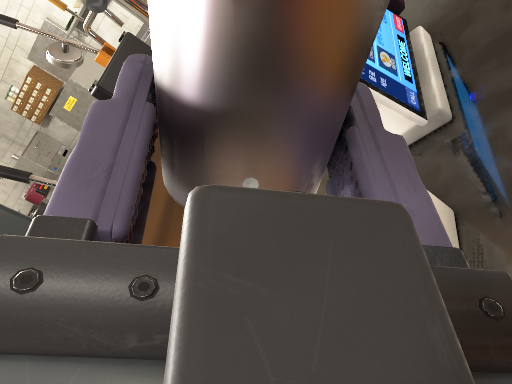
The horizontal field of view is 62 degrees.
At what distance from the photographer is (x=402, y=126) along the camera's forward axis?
1.841ft

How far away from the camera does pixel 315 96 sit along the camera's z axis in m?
0.111

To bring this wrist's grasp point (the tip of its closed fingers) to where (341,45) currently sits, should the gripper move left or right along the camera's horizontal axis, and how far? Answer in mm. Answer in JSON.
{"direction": "right", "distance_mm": 24}

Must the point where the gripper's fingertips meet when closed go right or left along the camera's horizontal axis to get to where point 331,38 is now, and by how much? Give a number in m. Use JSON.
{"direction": "right", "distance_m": 0.021}

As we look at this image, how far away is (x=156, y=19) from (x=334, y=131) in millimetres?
59

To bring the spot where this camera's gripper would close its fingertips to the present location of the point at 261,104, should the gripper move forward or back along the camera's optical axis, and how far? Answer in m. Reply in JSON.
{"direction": "back", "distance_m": 0.046}

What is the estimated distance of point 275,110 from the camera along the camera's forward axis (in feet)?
0.360

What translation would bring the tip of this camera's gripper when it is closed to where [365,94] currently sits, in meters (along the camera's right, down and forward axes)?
(0.040, 0.000, -0.012)

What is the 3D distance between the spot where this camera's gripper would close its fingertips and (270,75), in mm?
52

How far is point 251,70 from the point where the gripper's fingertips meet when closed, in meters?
0.052

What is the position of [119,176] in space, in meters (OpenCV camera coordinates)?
(-0.032, -0.004, 0.099)

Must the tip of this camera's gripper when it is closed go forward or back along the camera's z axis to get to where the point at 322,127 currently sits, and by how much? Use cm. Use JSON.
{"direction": "back", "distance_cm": 3.4}

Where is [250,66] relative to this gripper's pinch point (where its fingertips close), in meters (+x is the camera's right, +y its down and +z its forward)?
(0.002, 0.002, -0.052)

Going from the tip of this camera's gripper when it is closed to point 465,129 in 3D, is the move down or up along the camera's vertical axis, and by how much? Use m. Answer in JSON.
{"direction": "up", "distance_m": 0.043}

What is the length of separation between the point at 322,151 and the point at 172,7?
0.058 metres

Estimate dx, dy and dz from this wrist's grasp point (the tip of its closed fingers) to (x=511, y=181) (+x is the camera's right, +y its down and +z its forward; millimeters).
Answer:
(261, 22, 276)

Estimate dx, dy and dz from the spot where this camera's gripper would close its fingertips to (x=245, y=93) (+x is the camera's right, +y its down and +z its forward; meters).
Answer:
(0.001, 0.008, -0.048)

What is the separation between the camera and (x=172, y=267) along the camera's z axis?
0.072 meters

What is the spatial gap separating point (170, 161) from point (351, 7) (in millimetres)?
69

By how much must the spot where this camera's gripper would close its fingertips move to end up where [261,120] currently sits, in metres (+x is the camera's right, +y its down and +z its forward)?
(0.005, 0.014, -0.043)
